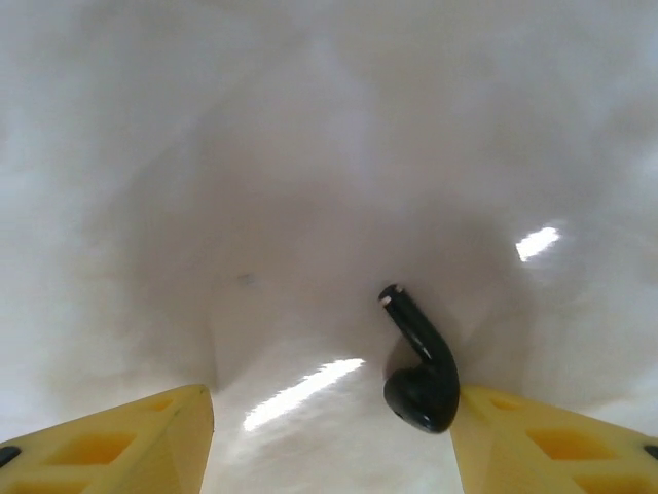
Where along the depth axis is the point at [589, 398], counting from the camera?
(A) 9.2cm
(B) 4.6cm
(C) 2.3cm
(D) 18.3cm
(A) 9.2cm
Estimate, in the real 3D scene, the distance from the point at [589, 398] to the black earbud at [422, 368].
(A) 6.0cm
(B) 8.8cm
(C) 4.1cm
(C) 4.1cm
Compute the depth of the black earbud at [422, 368] in camera coordinates.
(A) 8.8cm
(B) 17.0cm
(A) 8.8cm
What's the camera depth reading for the point at [303, 143]?
(A) 7.8cm
(B) 14.0cm
(C) 24.9cm
(A) 7.8cm
the point at [251, 239] further than 20cm from cam
(A) Yes
(B) No
(B) No
The point at [205, 235]: more than 4.9cm from the lens or not?
(A) Yes
(B) No
(A) Yes
How much distance separates the camera from the point at [265, 313]?
(A) 4.3cm
(B) 19.1cm
(C) 9.1cm
(D) 2.0cm
(C) 9.1cm
Tell me the distance from the viewpoint to the point at [215, 55].
(A) 7.4cm
(B) 4.1cm
(C) 13.4cm
(D) 24.1cm
(A) 7.4cm
